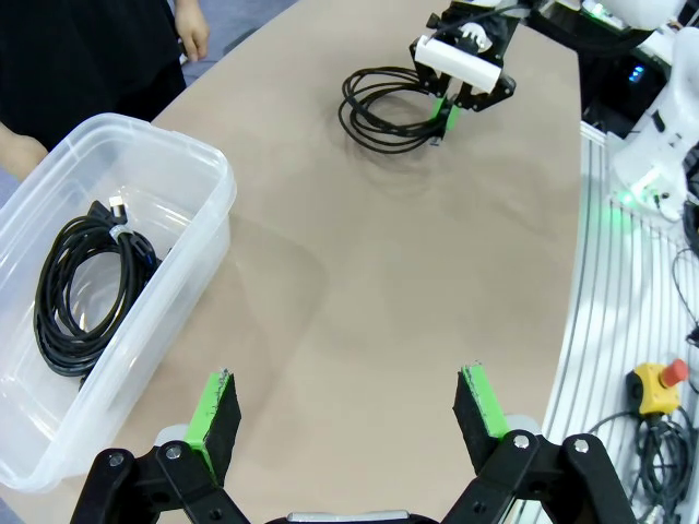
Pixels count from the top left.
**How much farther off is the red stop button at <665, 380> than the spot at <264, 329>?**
About 7.8cm

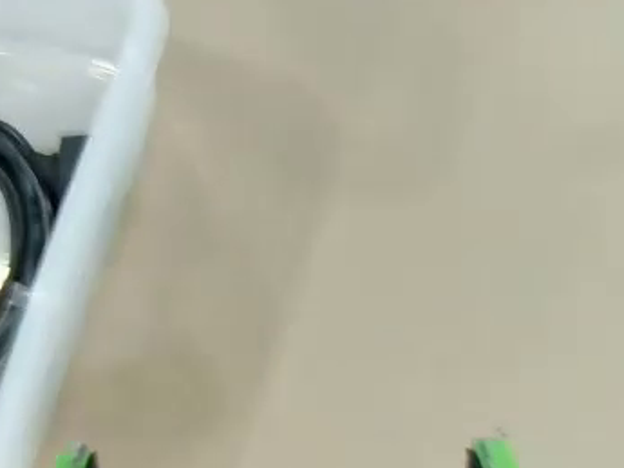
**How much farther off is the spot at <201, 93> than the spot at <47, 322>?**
About 13.3cm

